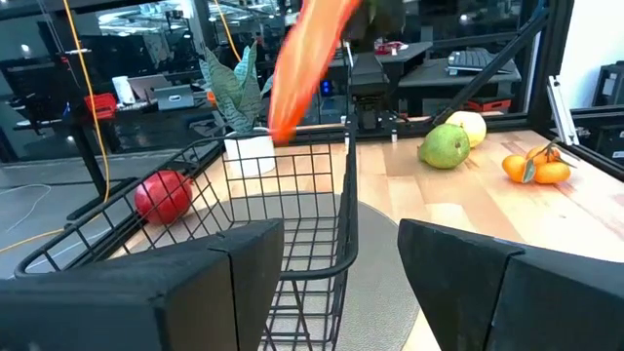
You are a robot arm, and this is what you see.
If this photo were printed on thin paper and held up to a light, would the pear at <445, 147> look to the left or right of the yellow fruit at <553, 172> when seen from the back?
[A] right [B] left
[A]
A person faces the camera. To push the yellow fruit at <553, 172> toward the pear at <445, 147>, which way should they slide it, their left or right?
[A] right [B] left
[A]
